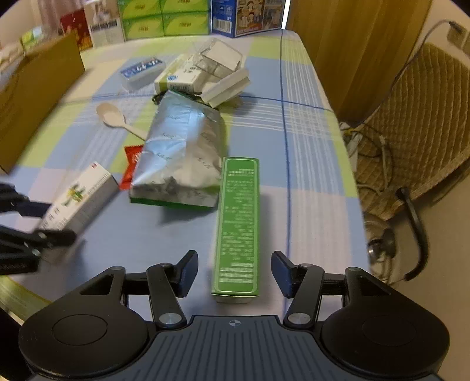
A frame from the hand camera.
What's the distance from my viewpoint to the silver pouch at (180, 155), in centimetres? 19.6 cm
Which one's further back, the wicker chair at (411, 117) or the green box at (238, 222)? the wicker chair
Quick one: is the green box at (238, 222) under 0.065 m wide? yes
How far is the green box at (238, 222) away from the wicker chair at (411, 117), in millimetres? 721 mm
